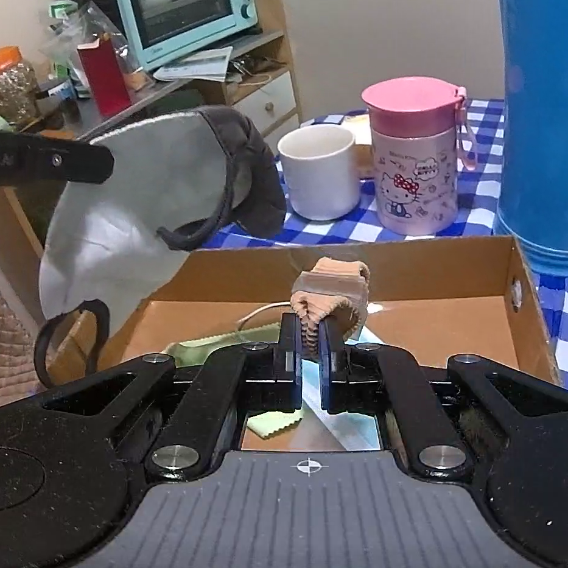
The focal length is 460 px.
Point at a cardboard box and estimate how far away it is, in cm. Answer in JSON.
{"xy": [446, 296], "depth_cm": 36.5}
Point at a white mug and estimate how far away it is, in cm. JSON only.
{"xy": [321, 173], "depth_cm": 45.3}
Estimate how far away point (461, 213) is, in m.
0.462
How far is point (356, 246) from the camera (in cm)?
34.8
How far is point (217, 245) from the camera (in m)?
0.465
